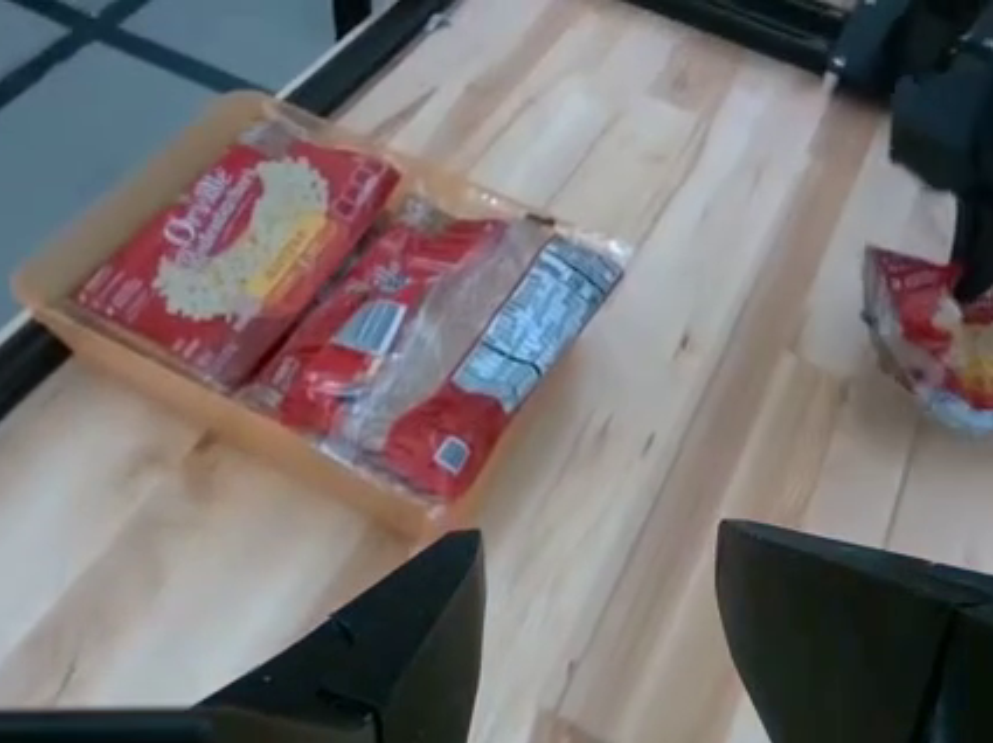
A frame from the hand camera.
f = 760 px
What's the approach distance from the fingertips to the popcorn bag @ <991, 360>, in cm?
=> Close to 34.3 cm.
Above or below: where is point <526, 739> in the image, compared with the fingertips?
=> Point <526, 739> appears below the fingertips in the image.
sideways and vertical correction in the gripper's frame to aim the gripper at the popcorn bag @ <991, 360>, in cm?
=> Shift 26.8 cm to the right and 6.1 cm down.
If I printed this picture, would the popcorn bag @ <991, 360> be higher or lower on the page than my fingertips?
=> The popcorn bag @ <991, 360> is higher in the picture.
